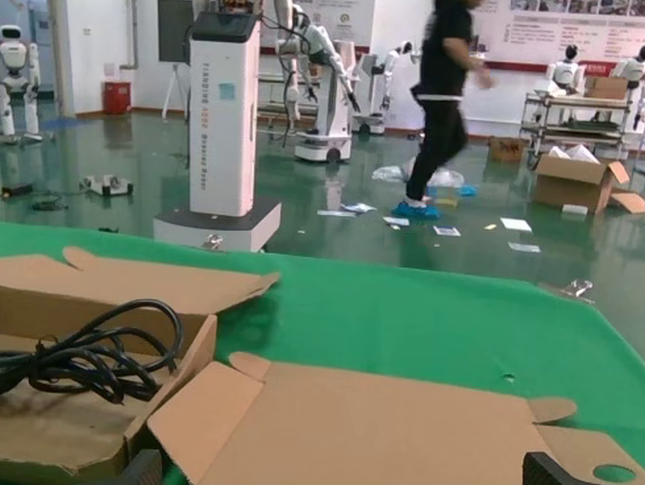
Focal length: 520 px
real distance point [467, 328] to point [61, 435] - 0.44 m.
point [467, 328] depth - 0.62 m.
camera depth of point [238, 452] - 0.33 m.
